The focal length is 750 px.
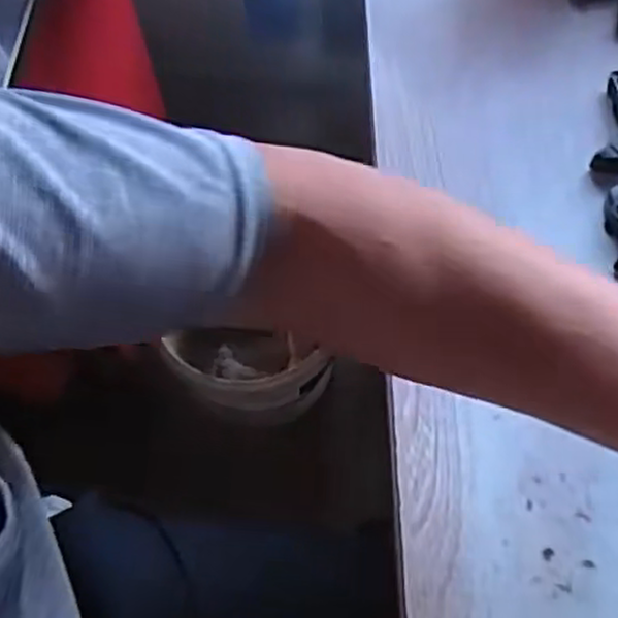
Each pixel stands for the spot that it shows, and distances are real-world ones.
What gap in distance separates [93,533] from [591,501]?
0.34m

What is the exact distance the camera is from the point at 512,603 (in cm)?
38.4

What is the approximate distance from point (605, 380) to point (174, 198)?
0.586 ft

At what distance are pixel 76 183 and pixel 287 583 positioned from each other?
0.44 m

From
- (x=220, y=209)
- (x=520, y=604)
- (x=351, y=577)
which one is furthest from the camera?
(x=351, y=577)

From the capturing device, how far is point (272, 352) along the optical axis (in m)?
1.14

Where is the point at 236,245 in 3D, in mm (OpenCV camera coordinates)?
(-27, -25, 289)

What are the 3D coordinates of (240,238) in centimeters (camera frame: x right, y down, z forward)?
(-2.5, -2.8, 28.9)

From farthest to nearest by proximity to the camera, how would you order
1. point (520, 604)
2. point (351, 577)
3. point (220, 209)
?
point (351, 577)
point (520, 604)
point (220, 209)

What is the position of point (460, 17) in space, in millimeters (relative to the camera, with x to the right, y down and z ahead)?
(123, -237, 583)

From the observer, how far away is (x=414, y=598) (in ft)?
1.28

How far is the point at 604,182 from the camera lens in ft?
1.59

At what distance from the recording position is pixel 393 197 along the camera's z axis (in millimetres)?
304

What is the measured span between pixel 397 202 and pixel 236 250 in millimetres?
69

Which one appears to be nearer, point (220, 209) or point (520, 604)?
point (220, 209)

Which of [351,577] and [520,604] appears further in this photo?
[351,577]

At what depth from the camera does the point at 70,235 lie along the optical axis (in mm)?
257

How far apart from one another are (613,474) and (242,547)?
1.035ft

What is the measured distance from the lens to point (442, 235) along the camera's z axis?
298 millimetres

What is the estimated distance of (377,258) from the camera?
29.9 cm

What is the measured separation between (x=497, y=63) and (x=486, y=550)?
363 mm

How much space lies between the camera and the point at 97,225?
0.26 meters
